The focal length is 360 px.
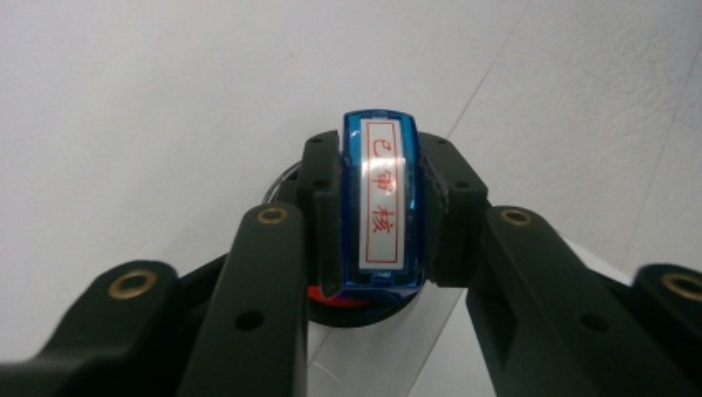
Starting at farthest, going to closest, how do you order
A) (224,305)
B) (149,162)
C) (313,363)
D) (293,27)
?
1. (293,27)
2. (149,162)
3. (313,363)
4. (224,305)

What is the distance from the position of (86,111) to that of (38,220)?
51 millimetres

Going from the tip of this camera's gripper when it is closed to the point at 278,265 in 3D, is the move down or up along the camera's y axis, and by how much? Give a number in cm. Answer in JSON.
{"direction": "down", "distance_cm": 1.7}

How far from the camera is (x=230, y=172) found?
0.154 m

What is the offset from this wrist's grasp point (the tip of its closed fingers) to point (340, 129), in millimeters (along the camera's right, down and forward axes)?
(-10, -27, 57)

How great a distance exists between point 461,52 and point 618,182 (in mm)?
98

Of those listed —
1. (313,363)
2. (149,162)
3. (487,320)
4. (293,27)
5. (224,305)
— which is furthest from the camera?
(293,27)

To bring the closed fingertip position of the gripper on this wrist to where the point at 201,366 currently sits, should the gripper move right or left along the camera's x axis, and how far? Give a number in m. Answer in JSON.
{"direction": "left", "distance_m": 0.024}

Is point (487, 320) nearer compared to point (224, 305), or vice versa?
point (224, 305)

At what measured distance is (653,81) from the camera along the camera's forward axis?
0.187 metres

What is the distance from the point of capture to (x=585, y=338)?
5.0 cm

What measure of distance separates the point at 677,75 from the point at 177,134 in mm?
255

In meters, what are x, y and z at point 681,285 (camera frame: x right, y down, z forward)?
(0.059, 0.015, 0.064)

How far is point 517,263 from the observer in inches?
2.56

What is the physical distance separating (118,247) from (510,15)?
8.75 inches

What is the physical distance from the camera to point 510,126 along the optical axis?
0.562ft

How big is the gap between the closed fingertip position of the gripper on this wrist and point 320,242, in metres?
0.030

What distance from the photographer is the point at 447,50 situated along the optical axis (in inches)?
7.25

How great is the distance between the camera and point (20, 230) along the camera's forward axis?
0.140 meters

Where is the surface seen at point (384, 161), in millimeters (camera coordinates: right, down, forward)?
(9, -9, 91)

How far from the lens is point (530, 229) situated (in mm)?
75

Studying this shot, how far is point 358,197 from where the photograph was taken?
0.091 meters

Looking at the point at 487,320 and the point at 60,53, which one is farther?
the point at 60,53

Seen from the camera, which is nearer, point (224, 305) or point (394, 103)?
point (224, 305)

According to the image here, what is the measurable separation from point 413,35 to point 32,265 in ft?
0.643

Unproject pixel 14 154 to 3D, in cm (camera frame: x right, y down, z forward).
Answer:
(-14.2, -1.9, 15.0)

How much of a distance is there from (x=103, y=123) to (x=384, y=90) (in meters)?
0.128
